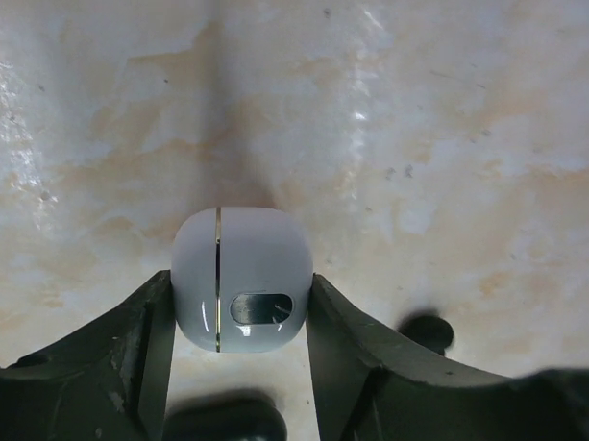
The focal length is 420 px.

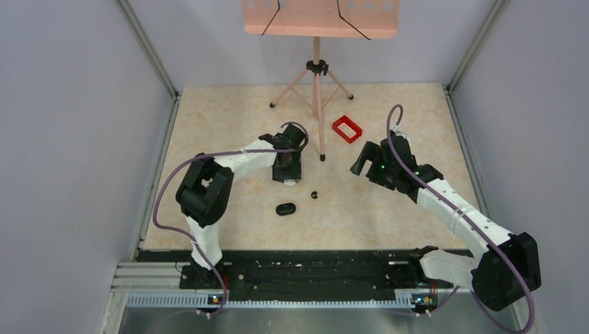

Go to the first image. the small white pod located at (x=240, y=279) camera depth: 4.7 in
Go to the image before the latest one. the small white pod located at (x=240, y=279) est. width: 1.7 in
